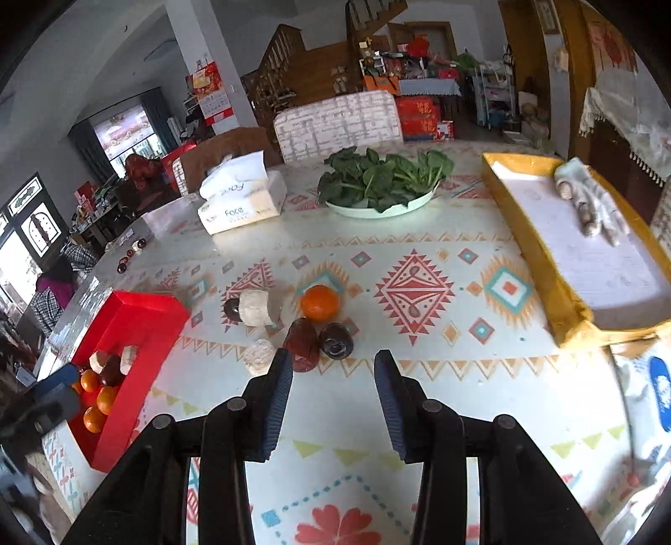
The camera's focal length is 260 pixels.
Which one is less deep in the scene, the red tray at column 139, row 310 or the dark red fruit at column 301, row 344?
The dark red fruit

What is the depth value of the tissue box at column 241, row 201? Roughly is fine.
14 inches

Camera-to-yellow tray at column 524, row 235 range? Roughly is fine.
8 inches

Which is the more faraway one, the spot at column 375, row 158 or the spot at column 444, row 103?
The spot at column 444, row 103

